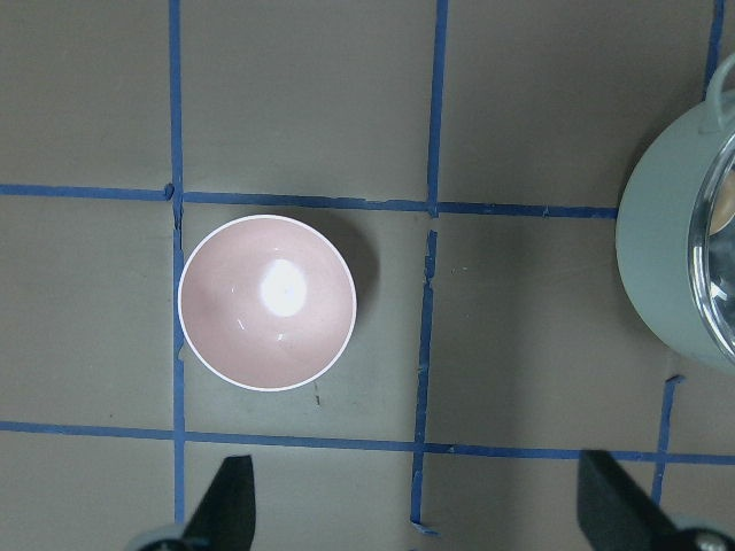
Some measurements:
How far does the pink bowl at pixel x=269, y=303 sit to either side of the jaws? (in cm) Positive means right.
-11.0

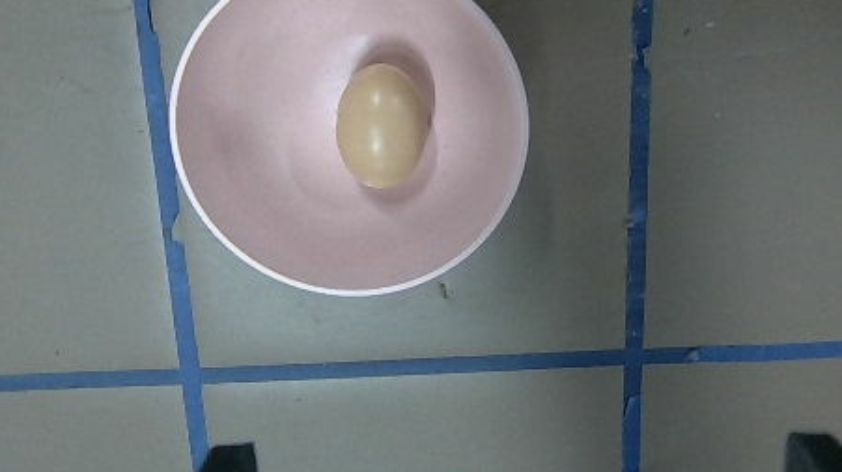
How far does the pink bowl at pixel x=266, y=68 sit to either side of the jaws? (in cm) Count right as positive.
-9.9

